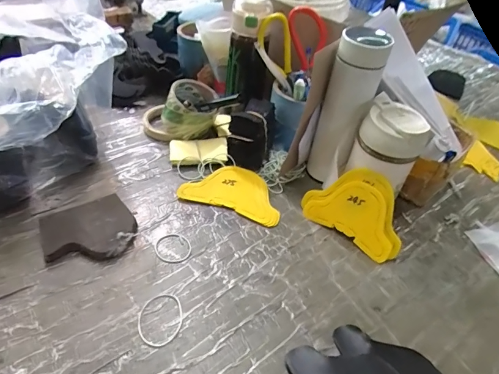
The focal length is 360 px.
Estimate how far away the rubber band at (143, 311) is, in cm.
39.3
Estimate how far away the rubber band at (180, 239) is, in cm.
47.2
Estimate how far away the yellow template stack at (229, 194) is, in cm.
54.7
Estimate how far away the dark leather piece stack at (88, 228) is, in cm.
45.9
